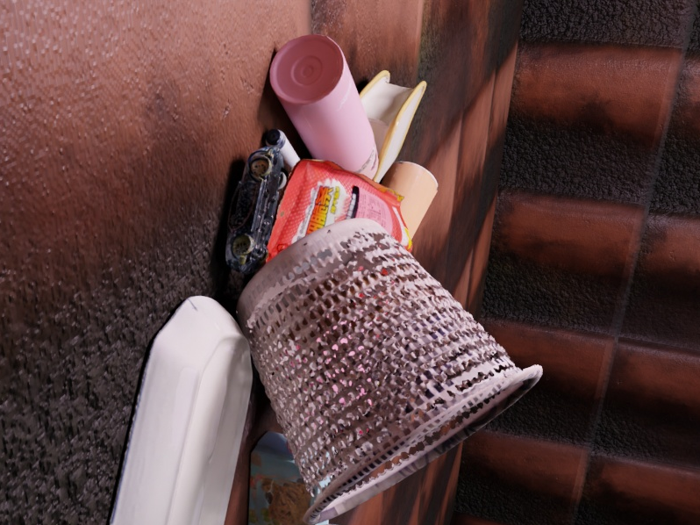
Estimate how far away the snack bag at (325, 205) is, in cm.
77.6
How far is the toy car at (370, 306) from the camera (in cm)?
107.9
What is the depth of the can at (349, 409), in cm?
104.8
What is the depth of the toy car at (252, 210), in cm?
65.0
